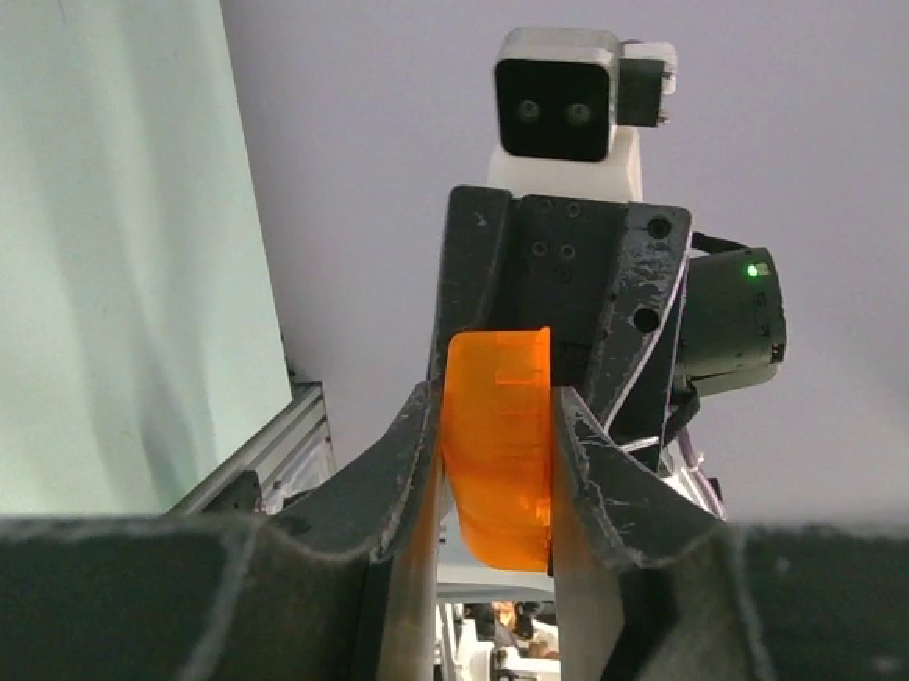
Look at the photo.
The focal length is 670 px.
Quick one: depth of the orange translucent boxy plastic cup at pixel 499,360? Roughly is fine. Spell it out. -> six inches
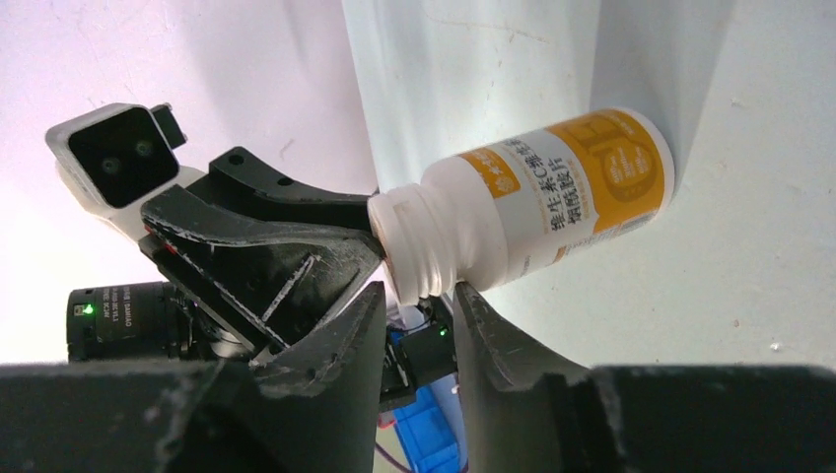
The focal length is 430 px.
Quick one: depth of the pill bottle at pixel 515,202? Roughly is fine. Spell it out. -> five inches
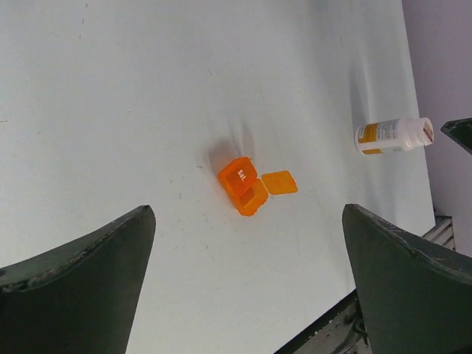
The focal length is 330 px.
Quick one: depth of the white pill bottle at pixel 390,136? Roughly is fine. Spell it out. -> nineteen inches
